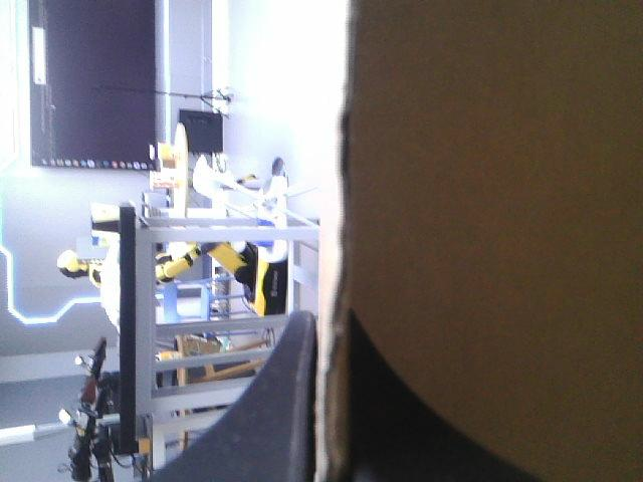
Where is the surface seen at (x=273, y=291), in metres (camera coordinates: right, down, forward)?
(-0.308, 0.529, 3.478)

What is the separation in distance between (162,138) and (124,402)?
175.08 inches

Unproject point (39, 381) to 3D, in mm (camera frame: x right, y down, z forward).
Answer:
(-3110, 1847, 5620)

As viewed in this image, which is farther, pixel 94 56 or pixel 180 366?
pixel 94 56

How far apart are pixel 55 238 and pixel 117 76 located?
1.943 meters

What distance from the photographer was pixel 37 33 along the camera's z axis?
5.252 meters

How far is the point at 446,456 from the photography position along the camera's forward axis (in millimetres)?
62

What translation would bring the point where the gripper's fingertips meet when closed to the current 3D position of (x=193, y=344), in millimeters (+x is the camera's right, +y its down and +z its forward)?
(-959, 961, 3723)

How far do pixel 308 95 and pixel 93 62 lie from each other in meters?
3.228

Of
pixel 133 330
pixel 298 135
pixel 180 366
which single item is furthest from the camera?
pixel 298 135

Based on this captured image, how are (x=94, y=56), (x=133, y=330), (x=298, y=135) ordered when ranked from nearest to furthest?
(x=133, y=330), (x=298, y=135), (x=94, y=56)

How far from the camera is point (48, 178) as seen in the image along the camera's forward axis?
217.15 inches

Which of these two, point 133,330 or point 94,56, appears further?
point 94,56

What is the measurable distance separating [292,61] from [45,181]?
3.401 meters

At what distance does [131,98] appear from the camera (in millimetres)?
5621

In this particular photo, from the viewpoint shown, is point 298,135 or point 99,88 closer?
point 298,135

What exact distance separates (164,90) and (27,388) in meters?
3.602

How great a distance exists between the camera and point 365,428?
0.070 metres

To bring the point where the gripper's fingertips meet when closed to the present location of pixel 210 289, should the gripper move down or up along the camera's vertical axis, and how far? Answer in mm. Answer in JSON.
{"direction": "down", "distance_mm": 785}

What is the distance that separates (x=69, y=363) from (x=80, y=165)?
2.310 metres

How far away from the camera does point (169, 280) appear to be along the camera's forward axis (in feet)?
11.548

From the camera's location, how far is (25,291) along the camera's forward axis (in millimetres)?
5635

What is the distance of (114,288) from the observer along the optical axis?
7.741 ft

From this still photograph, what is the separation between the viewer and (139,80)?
560.7cm

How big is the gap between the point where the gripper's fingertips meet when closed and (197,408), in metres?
2.020

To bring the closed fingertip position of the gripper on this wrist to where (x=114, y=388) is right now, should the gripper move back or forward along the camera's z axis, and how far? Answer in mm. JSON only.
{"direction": "forward", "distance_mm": 2098}

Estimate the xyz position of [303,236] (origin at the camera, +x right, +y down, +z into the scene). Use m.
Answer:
(-0.059, 0.086, 2.116)
